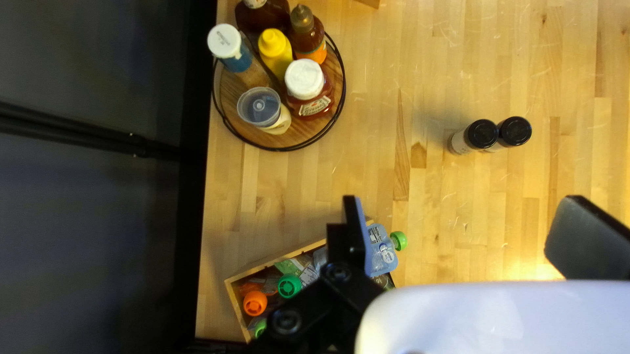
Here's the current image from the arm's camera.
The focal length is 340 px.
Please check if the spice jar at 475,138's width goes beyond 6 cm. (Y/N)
N

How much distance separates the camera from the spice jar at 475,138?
51.6 cm

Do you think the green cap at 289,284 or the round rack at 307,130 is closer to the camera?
the green cap

